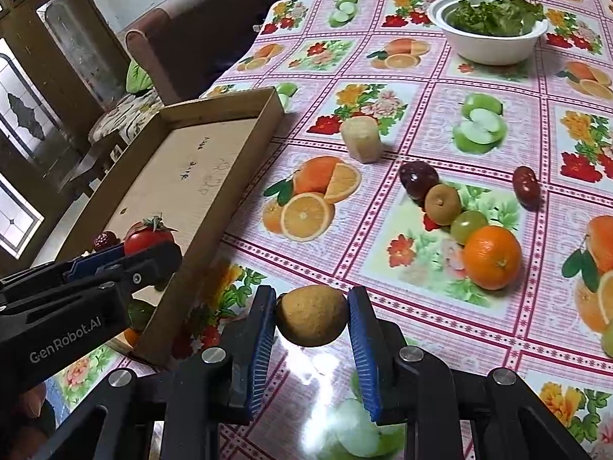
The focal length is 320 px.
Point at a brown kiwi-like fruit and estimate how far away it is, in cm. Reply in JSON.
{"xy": [311, 314], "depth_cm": 10.7}
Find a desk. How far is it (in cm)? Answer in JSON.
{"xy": [557, 167], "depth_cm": 19.0}
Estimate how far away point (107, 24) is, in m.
2.296
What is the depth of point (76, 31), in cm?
205.9
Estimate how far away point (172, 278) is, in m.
0.201
